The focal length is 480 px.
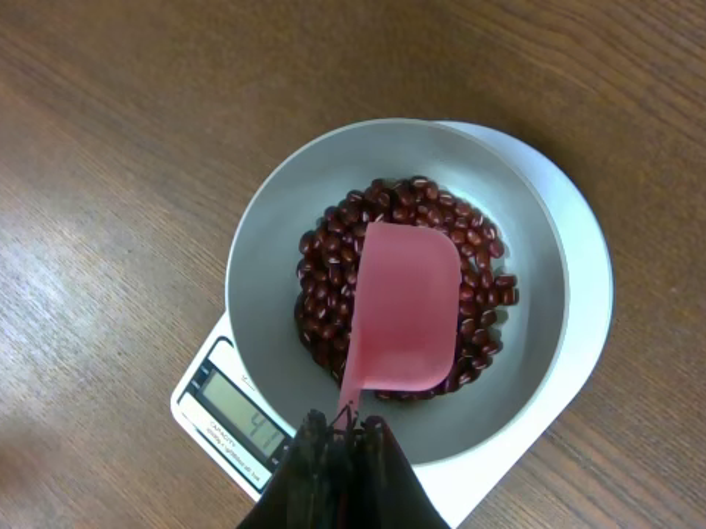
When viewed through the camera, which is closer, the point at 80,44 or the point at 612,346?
the point at 612,346

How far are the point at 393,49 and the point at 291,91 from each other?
6.1 cm

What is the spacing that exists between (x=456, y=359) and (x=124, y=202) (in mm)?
226

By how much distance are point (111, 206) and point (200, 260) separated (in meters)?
0.074

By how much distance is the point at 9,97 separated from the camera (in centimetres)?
32.6

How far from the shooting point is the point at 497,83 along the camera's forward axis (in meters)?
0.240

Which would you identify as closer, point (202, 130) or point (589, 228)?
point (589, 228)

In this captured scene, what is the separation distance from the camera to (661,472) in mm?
215

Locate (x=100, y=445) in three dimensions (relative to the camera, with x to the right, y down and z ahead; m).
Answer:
(-0.158, 0.114, 0.297)

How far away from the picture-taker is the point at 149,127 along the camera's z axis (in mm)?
295

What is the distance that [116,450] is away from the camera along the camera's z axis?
293 mm

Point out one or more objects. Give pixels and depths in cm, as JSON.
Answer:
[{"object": "pink scoop", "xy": [400, 312], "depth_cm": 11.7}, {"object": "red-brown beans", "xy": [325, 294], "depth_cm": 20.7}, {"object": "white bowl", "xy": [261, 252], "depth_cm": 19.2}]

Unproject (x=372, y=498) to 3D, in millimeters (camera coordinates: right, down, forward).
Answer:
(3, 30, 61)

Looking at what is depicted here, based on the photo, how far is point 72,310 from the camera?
1.003 feet

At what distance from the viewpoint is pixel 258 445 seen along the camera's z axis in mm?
248

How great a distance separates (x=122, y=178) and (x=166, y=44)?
87mm

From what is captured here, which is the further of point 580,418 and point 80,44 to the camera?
point 80,44

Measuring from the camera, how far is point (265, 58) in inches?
10.84
